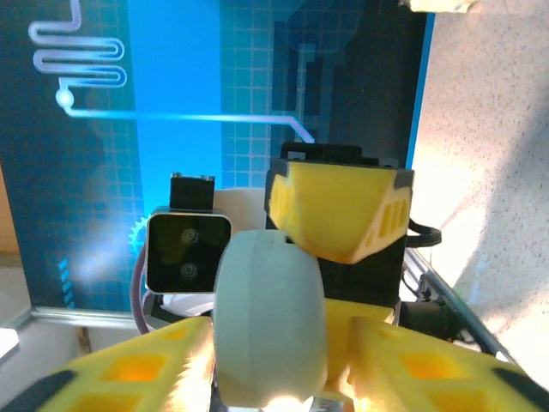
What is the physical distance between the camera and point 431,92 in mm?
602

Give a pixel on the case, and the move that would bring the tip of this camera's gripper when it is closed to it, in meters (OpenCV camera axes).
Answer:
(270, 318), offset (-0.003, -0.011, -0.019)

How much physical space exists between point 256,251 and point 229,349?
2.4 cm

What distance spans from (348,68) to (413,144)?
0.691ft

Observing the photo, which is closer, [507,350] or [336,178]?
[336,178]

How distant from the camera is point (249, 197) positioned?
7.34 inches

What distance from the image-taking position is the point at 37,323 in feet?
2.962

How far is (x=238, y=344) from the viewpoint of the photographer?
0.241ft

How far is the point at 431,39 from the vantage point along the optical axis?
635mm

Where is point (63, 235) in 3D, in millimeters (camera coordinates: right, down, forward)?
(-537, 66, 840)

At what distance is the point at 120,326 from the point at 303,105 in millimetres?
728

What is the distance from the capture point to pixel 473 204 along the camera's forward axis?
44.7 centimetres

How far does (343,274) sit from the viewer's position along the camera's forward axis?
16.3cm

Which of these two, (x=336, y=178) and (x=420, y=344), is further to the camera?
(x=336, y=178)

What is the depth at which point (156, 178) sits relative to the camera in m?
0.783

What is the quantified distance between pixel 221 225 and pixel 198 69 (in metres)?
0.634

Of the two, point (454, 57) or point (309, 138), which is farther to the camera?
point (309, 138)

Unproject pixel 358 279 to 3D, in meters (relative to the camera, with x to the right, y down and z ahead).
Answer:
(0.040, 0.034, 0.164)
